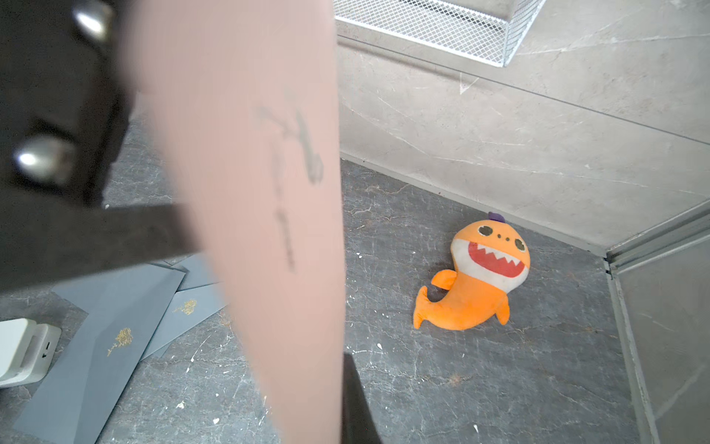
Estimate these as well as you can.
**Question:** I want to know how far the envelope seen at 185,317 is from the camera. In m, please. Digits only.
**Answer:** 0.387

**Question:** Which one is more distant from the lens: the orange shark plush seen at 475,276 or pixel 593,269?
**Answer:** pixel 593,269

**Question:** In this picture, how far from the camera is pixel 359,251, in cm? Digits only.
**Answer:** 47.7

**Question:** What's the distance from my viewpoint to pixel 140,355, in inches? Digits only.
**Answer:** 14.0

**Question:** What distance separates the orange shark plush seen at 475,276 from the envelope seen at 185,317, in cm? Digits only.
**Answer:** 46.4

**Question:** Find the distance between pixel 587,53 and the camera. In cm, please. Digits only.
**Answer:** 34.1

